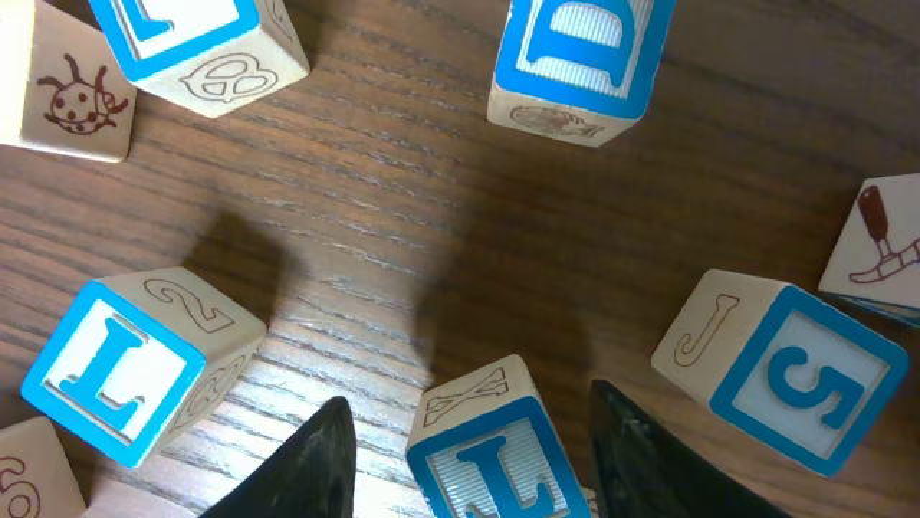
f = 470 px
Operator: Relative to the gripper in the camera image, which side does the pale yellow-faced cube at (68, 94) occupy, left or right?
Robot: left
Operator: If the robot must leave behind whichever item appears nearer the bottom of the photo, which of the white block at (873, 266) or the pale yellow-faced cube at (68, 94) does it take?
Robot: the pale yellow-faced cube
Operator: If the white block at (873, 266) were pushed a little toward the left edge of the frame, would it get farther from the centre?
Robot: no
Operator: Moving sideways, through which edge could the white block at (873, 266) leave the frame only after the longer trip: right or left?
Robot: left
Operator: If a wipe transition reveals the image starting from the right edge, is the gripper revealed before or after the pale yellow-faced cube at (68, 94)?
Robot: before
